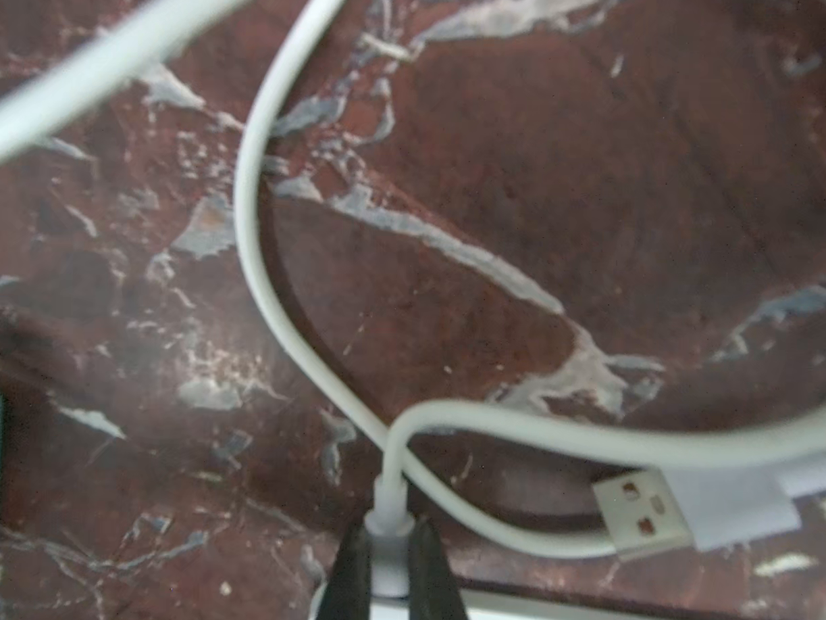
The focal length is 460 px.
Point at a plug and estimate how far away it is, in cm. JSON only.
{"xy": [642, 516], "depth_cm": 8.2}
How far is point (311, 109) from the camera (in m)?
0.075
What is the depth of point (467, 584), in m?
0.099
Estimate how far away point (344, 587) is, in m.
0.074
